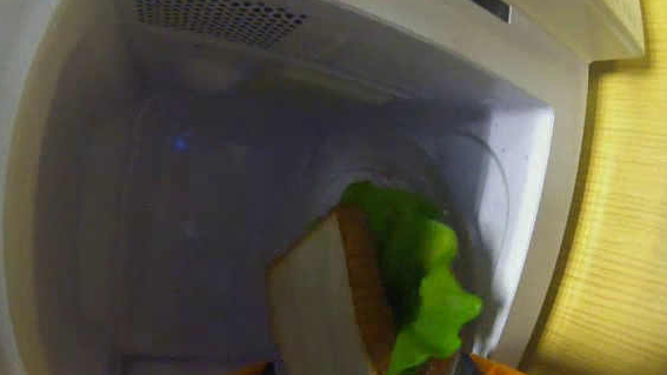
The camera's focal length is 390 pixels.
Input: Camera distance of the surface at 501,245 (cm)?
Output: 14.7 cm
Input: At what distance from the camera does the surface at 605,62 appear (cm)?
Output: 15.3 cm
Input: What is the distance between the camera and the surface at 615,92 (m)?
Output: 0.148 m
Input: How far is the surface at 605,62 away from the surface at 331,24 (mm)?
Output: 155 mm
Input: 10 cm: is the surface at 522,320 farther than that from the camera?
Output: yes
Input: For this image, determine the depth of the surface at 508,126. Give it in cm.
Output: 15.1 cm
